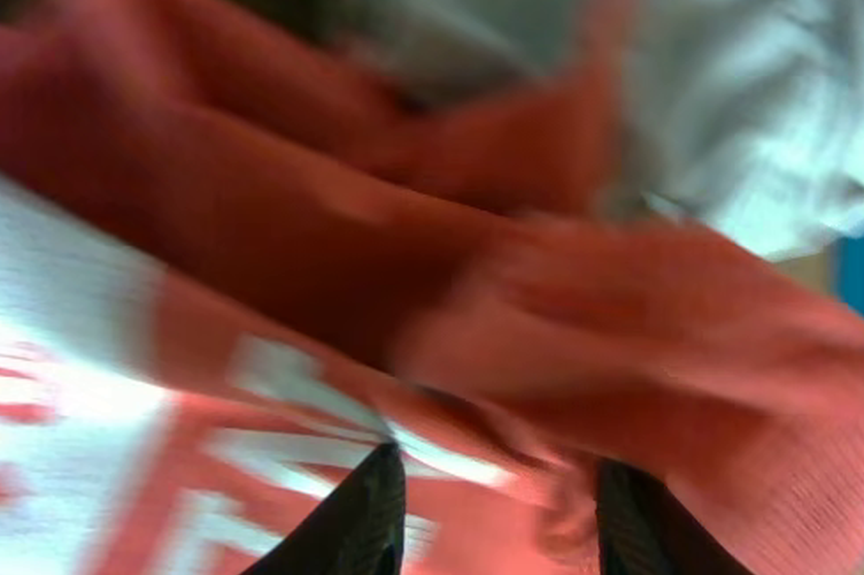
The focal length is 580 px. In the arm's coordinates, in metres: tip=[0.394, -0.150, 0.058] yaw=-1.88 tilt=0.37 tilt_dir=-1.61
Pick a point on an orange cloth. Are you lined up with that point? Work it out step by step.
Orange cloth: at (85, 121)
Where the gripper would land: (414, 327)
Error right in the picture ~ -0.065 m
Error up in the picture ~ 0.057 m
Picture right, in the arm's axes = (cos(yaw), sin(yaw)) = (cos(-1.88), sin(-1.88)) = (-0.304, -0.953)
Picture up, in the arm's axes = (-sin(yaw), cos(yaw)) = (0.953, -0.304)
Move = error right * picture right + error up * picture up = -0.065 * (-0.304, -0.953) + 0.057 * (0.953, -0.304) = (0.074, 0.045) m
Target = tip + move = (0.394, -0.150) + (0.074, 0.045) = (0.468, -0.105) m
Distance to move = sqrt(0.074**2 + 0.045**2) = 0.087 m
Lined up (within 0.02 m)? 0.087 >= 0.02, so no
